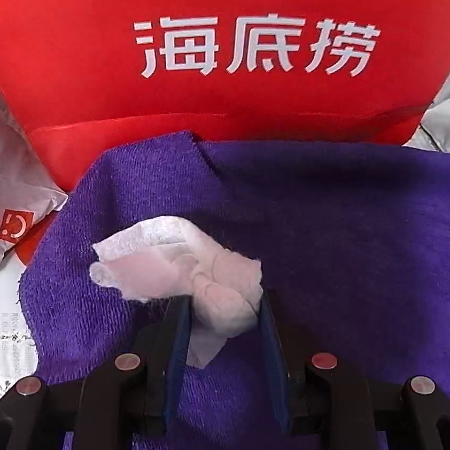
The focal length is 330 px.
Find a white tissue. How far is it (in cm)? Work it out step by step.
Pixel: (159, 258)
Opposite edges: (127, 228), (244, 331)
Span in the image = √((244 - 127)² + (331 - 228)²) = 156 px
Real span ≈ 6.0 cm
Depth = focal length · real span / span in the image = 330 · 6.0 / 156 = 12.7 cm
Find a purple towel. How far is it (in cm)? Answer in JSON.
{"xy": [385, 248], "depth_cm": 17.3}
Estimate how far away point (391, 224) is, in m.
0.18
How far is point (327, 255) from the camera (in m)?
0.17
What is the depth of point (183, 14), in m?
0.10
